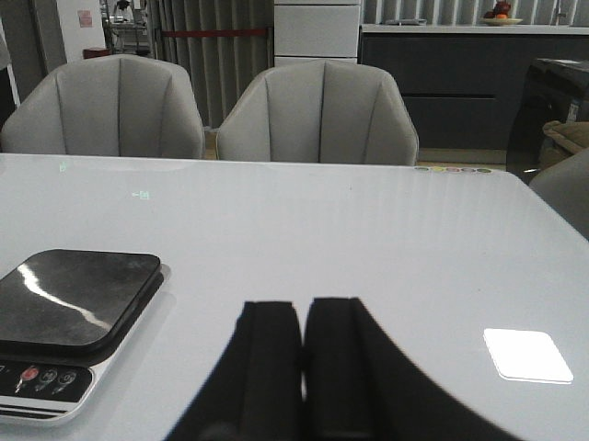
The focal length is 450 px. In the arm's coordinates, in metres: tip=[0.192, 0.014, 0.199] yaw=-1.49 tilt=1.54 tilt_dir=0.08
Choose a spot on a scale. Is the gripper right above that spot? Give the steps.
Scale: pixel (79, 294)
Spot straight below the gripper: (303, 333)
Offset right in the picture ≈ -0.195 m
Offset up in the picture ≈ 0.247 m
Picture right, in the arm's axes = (cos(yaw), sin(yaw)) = (cos(-1.49), sin(-1.49)) = (0.081, -0.997)
Picture up, in the arm's axes = (-sin(yaw), cos(yaw)) = (0.997, 0.081)
Move = offset right × picture right + offset up × picture up = -0.195 × (0.081, -0.997) + 0.247 × (0.997, 0.081) = (0.230, 0.214) m
Goal = tip + move = (0.192, 0.014) + (0.230, 0.214) = (0.422, 0.228) m
Distance to move = √(0.230² + 0.214²) = 0.314 m
Lined up (within 0.02 m)? 0.314 ≥ 0.02, so no
